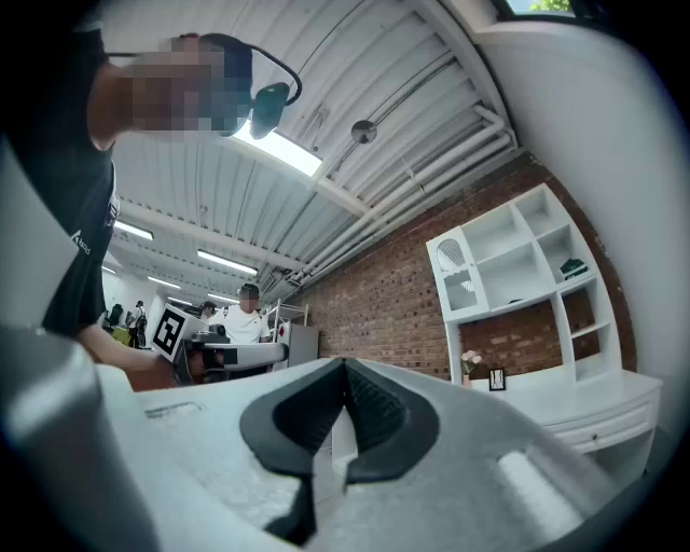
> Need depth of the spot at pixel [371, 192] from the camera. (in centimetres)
201.3 cm.
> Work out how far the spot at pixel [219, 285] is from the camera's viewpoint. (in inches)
186.2 in.
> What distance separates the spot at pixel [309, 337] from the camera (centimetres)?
264.2 cm.
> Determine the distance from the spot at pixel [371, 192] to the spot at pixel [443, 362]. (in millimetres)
2100 mm.
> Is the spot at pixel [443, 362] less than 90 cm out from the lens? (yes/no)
No.
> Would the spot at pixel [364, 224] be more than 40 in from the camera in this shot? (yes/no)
Yes.
